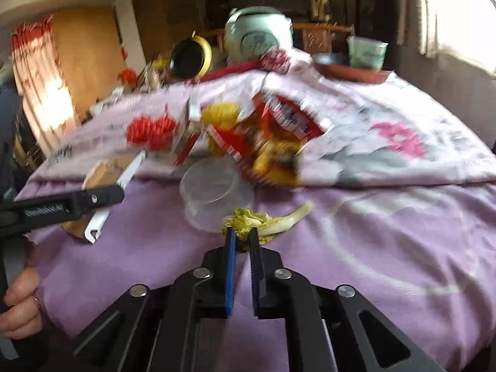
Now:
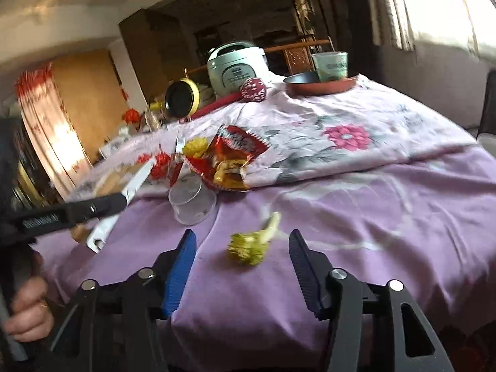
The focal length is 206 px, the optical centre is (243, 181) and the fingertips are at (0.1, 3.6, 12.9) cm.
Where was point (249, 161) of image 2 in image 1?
[303, 147]
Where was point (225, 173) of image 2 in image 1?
[270, 159]
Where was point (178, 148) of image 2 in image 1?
[192, 113]
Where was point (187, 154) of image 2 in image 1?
[213, 123]
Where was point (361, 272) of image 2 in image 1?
[451, 325]
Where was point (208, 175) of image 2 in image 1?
[247, 159]
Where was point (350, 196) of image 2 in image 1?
[423, 219]
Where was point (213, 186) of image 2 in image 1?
[252, 176]
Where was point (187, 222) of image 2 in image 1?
[202, 224]
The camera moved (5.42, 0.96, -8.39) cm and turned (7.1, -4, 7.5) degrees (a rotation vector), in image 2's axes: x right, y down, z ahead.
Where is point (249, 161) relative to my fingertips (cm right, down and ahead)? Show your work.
In image 1: (303, 147)
Lens distortion: small
Corrected for the turn = (303, 147) rotated by (-7.1, 4, -7.5) degrees = (315, 164)
Shift in x = 315 − 249 = 66 px
Pixels from centre = 315 − 243 = 72 px
Depth = (focal length × move right − pixels from centre × move ahead) / shift = (206 × 5.42 − 72 × (-8.39)) / 66 = (1116.52 − (-604.08)) / 66 = 1720.6 / 66 = 26.1 cm
Right of the camera = (x − centre x) × depth / focal length = (249 − 243) × 26.1 / 206 = 0.8 cm
Down from the camera = (y − centre y) × depth / focal length = (161 − 181) × 26.1 / 206 = -2.5 cm
From the fingertips = (right, down, depth) − fingertips = (0.8, -2.5, 26.1) − (0.1, 3.6, 12.9) = (0.7, -6.1, 13.2) cm
If I closed now, would that point be between the fingertips? no
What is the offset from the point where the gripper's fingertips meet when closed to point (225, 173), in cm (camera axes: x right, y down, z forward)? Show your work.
In image 1: (270, 159)
Lens distortion: small
Corrected for the turn = (270, 159) rotated by (-7.1, 4, -7.5) degrees = (283, 180)
Shift in x = 283 − 225 = 58 px
Pixels from centre = 283 − 243 = 40 px
Depth = (focal length × move right − pixels from centre × move ahead) / shift = (206 × 5.42 − 40 × (-8.39)) / 58 = (1116.52 − (-335.6)) / 58 = 1452.12 / 58 = 25.0 cm
Right of the camera ≈ -2.1 cm
Down from the camera ≈ -1.1 cm
From the fingertips = (right, down, depth) − fingertips = (-2.1, -1.1, 25.0) − (0.1, 3.6, 12.9) = (-2.2, -4.7, 12.1) cm
If I closed now, would that point be between the fingertips? no
